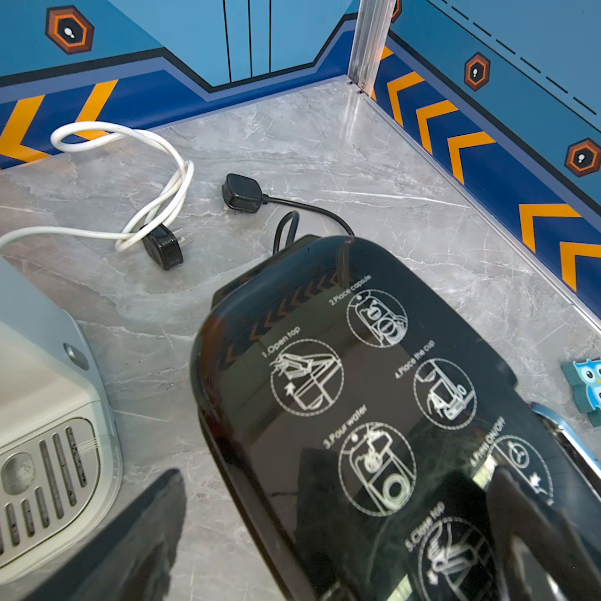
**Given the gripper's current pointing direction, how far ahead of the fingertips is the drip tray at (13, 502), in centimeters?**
approximately 9.4 cm

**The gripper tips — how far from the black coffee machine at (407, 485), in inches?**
approximately 0.8 in

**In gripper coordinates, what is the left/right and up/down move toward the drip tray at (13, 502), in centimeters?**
left: 23.9 cm and down: 15.1 cm

